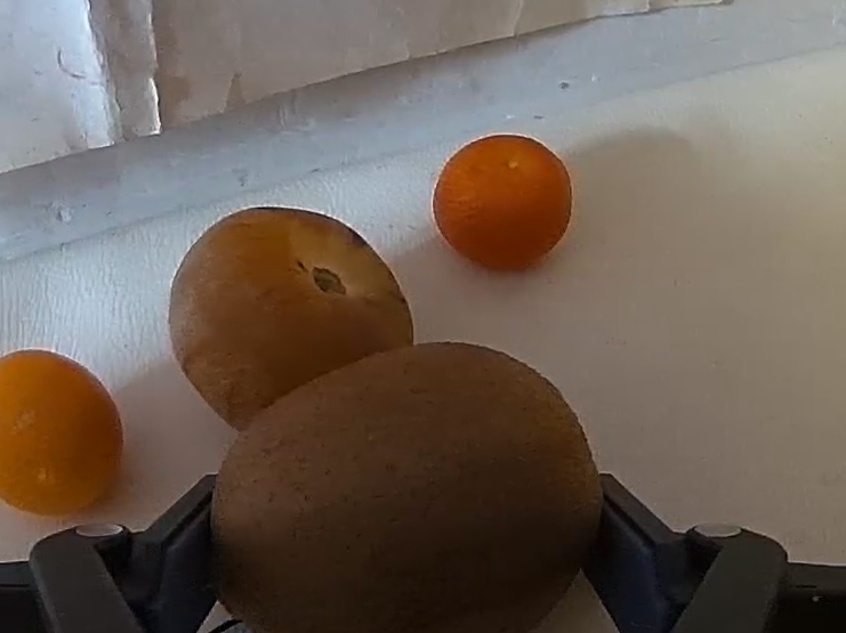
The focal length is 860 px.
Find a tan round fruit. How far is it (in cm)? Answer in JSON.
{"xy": [281, 298], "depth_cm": 15.7}
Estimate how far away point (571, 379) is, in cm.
19.1
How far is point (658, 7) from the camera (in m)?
0.243
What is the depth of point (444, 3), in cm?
21.1
